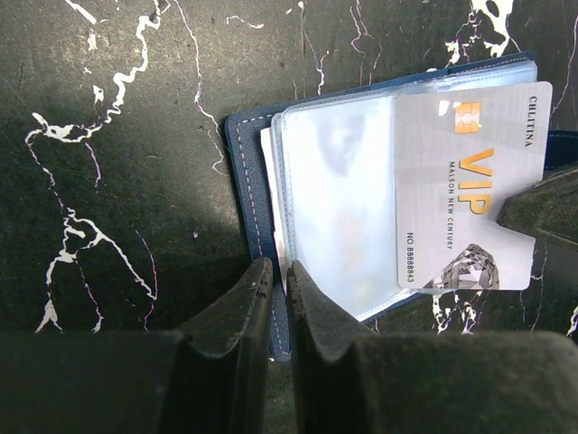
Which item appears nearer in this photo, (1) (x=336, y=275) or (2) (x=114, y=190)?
(2) (x=114, y=190)

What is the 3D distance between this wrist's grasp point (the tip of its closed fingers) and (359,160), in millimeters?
51

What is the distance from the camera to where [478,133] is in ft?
0.49

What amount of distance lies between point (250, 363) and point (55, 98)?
0.09 meters

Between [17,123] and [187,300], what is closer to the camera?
[17,123]

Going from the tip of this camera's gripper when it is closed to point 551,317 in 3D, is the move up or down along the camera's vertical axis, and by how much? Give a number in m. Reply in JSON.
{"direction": "down", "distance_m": 0.048}

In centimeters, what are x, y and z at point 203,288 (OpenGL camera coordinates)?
(-3.2, -2.7, -14.4)

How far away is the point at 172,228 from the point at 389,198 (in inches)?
3.42

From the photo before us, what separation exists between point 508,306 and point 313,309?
0.19 metres

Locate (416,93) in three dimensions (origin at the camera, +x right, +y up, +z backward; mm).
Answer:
(50, 48, -154)

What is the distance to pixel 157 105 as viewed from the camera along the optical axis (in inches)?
4.85

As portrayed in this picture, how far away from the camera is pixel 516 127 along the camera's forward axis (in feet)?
0.48

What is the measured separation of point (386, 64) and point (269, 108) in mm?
55

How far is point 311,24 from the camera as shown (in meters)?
0.14

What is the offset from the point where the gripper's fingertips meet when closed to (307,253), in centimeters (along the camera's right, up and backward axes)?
(1.1, 0.5, -0.1)

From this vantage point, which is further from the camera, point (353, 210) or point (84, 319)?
point (353, 210)

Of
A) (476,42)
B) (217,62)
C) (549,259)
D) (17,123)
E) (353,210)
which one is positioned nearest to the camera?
(17,123)

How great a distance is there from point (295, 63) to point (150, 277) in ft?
0.30

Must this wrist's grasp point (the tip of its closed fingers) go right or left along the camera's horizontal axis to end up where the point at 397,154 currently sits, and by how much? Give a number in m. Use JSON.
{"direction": "right", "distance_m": 0.048}

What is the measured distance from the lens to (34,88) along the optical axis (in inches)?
4.25

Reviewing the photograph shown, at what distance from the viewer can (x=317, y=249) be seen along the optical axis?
0.15 m

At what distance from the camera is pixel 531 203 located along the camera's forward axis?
0.15 meters

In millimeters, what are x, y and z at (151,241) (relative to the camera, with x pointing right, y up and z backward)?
(-47, -8, -132)

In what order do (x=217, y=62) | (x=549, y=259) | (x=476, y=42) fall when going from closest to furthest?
(x=217, y=62) → (x=476, y=42) → (x=549, y=259)

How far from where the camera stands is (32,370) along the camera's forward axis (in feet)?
0.10

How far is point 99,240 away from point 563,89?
0.24 metres

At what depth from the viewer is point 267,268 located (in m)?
0.14
